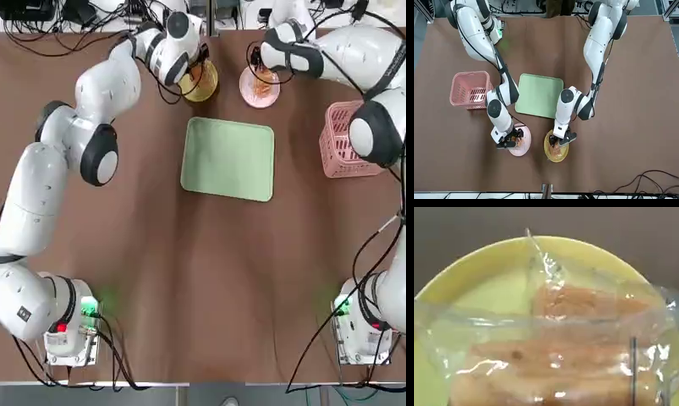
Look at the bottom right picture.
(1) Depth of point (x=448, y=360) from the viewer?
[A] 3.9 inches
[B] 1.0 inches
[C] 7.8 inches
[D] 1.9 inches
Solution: C
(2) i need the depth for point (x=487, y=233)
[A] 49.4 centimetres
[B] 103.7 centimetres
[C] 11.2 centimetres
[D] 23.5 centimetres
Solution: D
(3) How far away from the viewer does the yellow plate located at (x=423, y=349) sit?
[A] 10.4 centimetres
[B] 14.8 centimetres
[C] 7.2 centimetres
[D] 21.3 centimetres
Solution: D
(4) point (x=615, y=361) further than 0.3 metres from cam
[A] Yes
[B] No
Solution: B
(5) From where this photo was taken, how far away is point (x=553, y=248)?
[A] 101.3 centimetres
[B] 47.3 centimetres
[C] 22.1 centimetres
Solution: C
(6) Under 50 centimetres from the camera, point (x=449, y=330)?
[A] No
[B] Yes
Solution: B
